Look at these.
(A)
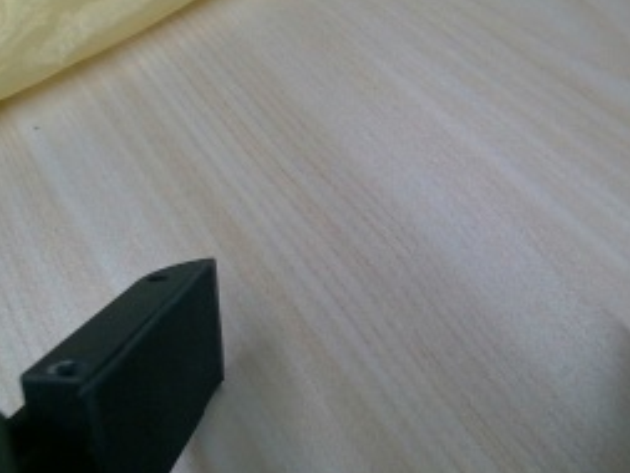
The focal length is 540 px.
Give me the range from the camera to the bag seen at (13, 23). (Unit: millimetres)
It's about 158 mm away.
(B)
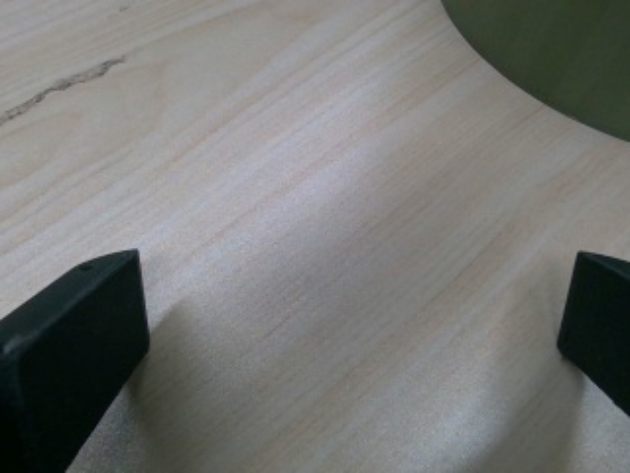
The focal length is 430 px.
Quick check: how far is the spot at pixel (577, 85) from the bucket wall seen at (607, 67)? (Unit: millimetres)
It's about 9 mm.
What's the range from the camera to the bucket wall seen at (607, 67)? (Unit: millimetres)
112 mm or so.
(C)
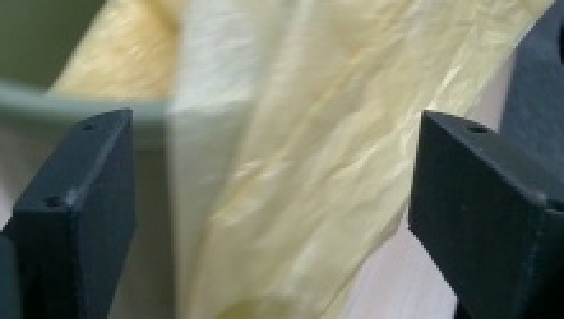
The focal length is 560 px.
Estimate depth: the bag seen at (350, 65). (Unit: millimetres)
Its depth is about 168 mm.
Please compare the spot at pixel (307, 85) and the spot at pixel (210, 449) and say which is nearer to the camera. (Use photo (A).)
The spot at pixel (210, 449) is closer to the camera.
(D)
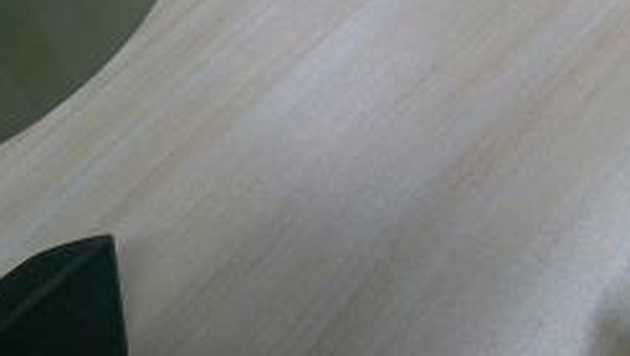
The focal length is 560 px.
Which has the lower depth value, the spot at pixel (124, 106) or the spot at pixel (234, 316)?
That's the spot at pixel (234, 316).
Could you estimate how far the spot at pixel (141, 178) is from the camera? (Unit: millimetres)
The depth is 117 mm.
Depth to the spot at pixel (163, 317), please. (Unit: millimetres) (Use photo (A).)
Somewhere near 71 mm.
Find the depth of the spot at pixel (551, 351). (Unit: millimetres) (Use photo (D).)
The depth is 95 mm.
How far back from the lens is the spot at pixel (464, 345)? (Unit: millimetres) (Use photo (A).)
Looks like 99 mm.
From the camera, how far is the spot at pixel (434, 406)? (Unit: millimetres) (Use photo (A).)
Maybe 94 mm.
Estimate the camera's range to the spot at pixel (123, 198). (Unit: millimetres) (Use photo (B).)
Its depth is about 116 mm.
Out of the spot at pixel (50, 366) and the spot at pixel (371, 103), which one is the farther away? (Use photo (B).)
Farther: the spot at pixel (371, 103)
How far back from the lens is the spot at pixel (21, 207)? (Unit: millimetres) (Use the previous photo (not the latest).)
I'd estimate 69 mm.
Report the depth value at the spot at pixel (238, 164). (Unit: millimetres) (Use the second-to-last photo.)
Estimated at 159 mm.
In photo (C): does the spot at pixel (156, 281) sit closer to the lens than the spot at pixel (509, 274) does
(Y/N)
N.
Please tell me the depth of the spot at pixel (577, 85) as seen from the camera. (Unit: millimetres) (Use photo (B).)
Its depth is about 121 mm.
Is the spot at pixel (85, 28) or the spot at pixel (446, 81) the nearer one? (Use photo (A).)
the spot at pixel (446, 81)
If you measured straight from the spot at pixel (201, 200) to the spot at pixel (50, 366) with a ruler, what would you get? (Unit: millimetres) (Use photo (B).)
Close to 64 mm.
